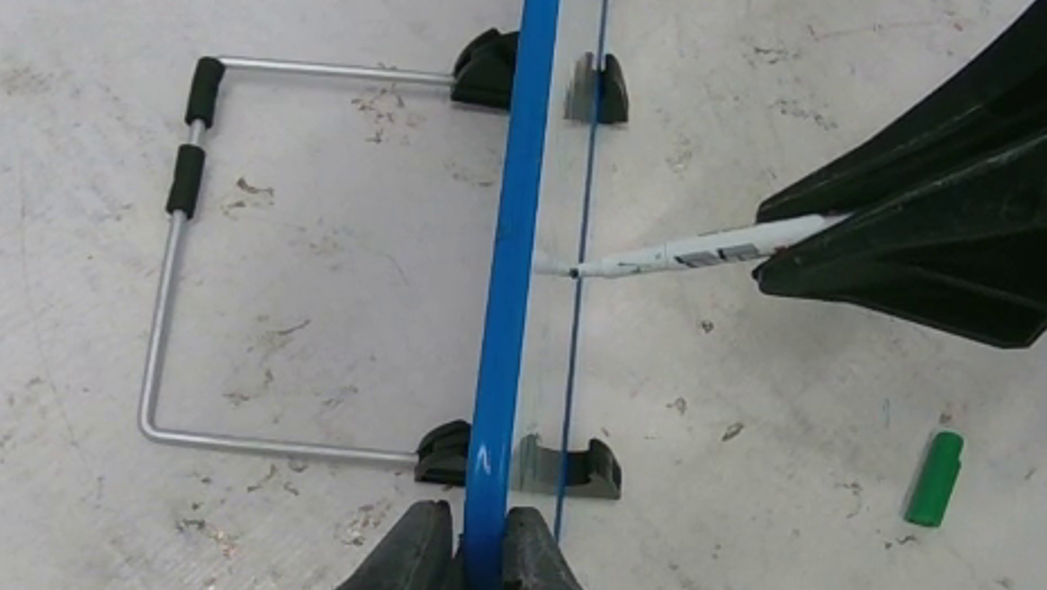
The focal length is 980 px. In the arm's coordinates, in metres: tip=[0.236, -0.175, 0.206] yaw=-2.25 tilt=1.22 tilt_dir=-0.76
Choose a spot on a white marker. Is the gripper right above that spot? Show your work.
White marker: at (753, 244)
Where the gripper would land: (479, 525)
Offset right in the image: about 0.097 m
Offset up in the image: about 0.111 m
Image right, in the arm's axes = (cos(yaw), sin(yaw)) = (cos(-2.25), sin(-2.25)) = (-0.628, -0.778)
Image up, in the arm's axes = (-sin(yaw), cos(yaw)) = (0.778, -0.628)
Move = offset right * image right + offset up * image up = 0.097 * (-0.628, -0.778) + 0.111 * (0.778, -0.628) = (0.025, -0.145) m
New position = tip + move = (0.236, -0.175) + (0.025, -0.145) = (0.261, -0.320) m
Distance to move = sqrt(0.025^2 + (-0.145)^2) = 0.147 m
Lined up (within 0.02 m)? 0.147 >= 0.02, so no
